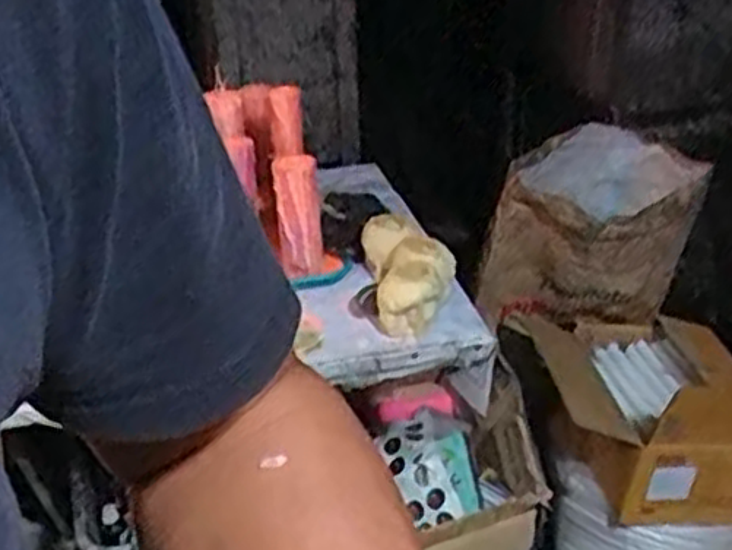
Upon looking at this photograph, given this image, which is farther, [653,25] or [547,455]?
[653,25]

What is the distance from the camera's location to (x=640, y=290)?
1.626 metres

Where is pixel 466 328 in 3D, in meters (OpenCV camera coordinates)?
(0.124, 0.066, 1.132)

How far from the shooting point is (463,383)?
1157mm

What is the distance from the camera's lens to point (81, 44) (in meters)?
0.213

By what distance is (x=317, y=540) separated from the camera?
0.316m

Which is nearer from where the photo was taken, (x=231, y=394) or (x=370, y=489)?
(x=231, y=394)

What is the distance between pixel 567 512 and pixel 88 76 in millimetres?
1436

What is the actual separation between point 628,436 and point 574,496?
0.626 ft

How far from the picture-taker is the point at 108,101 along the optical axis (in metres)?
0.223

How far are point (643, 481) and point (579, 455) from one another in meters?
0.110

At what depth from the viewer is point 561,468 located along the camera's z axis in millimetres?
1520

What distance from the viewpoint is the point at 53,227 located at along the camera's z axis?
8.84 inches

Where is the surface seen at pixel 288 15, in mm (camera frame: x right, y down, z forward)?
(-130, -437, 1564)

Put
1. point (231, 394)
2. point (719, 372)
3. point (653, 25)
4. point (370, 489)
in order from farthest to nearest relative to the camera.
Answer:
point (653, 25) → point (719, 372) → point (370, 489) → point (231, 394)

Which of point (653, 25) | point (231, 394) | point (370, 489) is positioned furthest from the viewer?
point (653, 25)

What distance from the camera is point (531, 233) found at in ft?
5.001

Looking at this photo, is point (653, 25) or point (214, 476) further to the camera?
point (653, 25)

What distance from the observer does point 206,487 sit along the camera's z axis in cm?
34.3

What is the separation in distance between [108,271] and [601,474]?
132.7 cm

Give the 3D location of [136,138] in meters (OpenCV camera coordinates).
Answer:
(-0.058, -0.034, 0.236)

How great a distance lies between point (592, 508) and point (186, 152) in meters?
1.369

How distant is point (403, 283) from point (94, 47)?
871 millimetres
